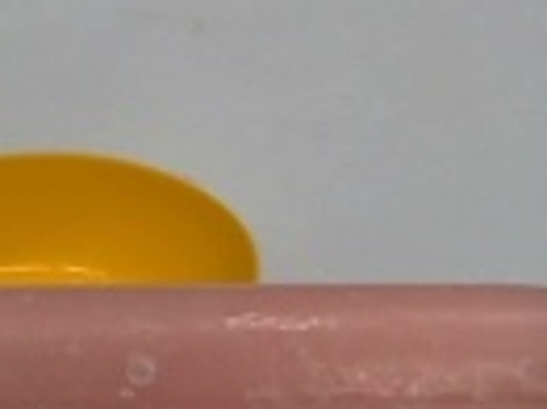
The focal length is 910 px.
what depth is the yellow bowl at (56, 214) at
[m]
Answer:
0.221
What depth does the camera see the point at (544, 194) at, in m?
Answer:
0.315
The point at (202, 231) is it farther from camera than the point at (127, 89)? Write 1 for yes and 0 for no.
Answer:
0
